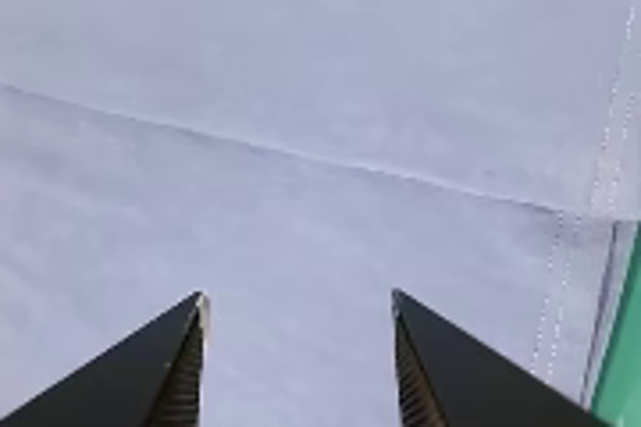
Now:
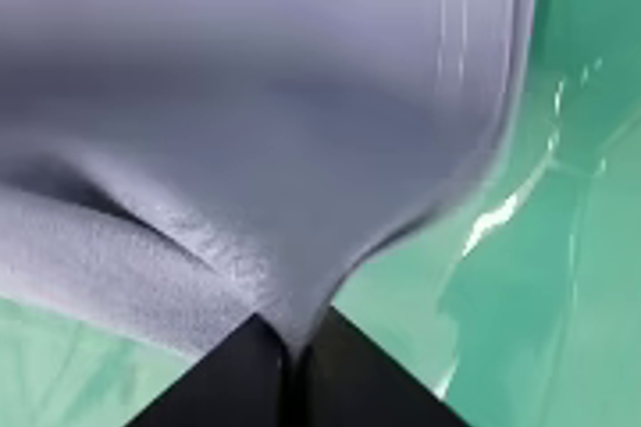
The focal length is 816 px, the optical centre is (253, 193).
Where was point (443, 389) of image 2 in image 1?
out of view
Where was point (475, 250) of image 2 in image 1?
out of view
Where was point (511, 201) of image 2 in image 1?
out of view
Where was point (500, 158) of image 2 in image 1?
out of view
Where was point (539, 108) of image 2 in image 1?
out of view
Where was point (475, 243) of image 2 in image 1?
out of view
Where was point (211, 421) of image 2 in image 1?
on the gripper
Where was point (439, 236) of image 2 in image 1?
out of view
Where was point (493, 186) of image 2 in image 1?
out of view
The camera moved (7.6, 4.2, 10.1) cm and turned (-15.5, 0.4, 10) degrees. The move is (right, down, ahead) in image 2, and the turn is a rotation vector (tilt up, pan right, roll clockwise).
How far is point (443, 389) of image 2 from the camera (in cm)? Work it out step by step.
Same point in image 1: out of view, so can't triangulate
Depth: about 32.9 cm
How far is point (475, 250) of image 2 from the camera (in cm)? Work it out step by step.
Same point in image 1: out of view, so can't triangulate
Depth: about 29.7 cm
